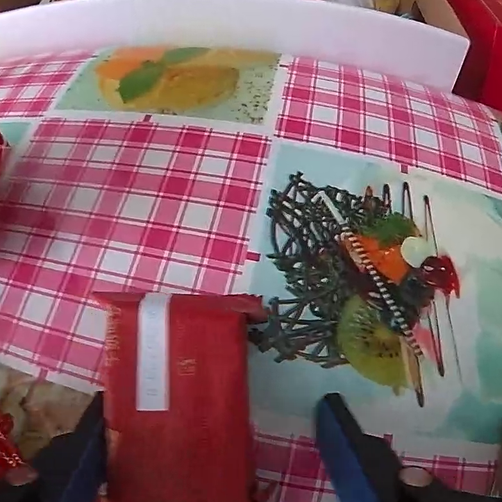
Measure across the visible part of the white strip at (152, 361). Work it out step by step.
Actual size ≈ 3.5 cm
Opposite edges: (152, 411), (154, 293)
Apparent size = sqrt((154 - 152)^2 + (411 - 293)^2) = 118 px
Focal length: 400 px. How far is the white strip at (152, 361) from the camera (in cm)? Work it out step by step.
Depth = focal length * actual size / apparent size = 400 * 3.5 / 118 = 11.9 cm
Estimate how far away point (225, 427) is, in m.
0.10
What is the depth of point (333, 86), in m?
0.18
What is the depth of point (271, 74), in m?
0.19
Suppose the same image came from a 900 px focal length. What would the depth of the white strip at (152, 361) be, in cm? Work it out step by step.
Depth = focal length * actual size / apparent size = 900 * 3.5 / 118 = 26.7 cm
